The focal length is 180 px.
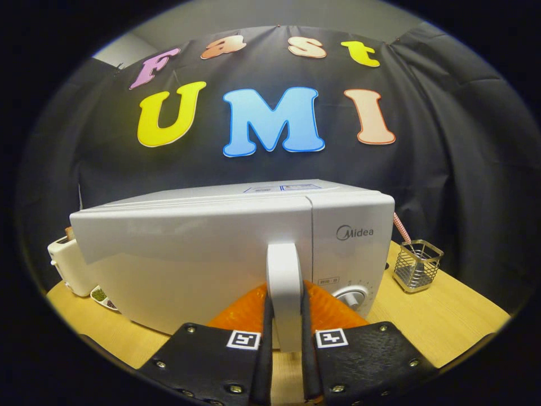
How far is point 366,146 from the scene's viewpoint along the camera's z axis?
55.6cm

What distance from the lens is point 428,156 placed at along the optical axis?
49.6cm

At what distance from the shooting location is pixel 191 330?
0.061 metres

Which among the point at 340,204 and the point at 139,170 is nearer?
the point at 340,204

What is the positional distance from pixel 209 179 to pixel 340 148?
0.438m

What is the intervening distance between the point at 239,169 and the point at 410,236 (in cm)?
68.5

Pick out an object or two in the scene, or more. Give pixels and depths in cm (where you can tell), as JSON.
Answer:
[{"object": "control panel", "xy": [354, 253], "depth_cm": 12.8}, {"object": "upright door handle", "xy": [284, 281], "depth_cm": 10.2}, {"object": "microwave", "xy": [238, 248], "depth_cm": 12.7}, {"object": "wooden table", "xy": [446, 321]}, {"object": "dial", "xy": [351, 296], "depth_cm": 12.8}, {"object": "wire holder", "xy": [418, 265]}]

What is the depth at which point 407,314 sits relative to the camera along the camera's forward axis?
184 millimetres

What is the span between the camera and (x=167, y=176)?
1.831 feet

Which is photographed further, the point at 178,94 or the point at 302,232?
the point at 178,94

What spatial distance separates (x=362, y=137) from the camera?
0.552 metres

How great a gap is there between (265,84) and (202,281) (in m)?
0.709

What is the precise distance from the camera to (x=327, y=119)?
21.81 inches

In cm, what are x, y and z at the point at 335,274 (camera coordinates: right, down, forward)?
(5.1, 6.6, 13.1)

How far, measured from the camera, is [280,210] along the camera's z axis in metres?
0.123

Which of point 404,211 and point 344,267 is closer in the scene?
point 344,267

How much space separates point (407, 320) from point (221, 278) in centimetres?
29.4

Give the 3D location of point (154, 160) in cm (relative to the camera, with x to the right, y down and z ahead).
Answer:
(-41.9, -17.5, 55.3)
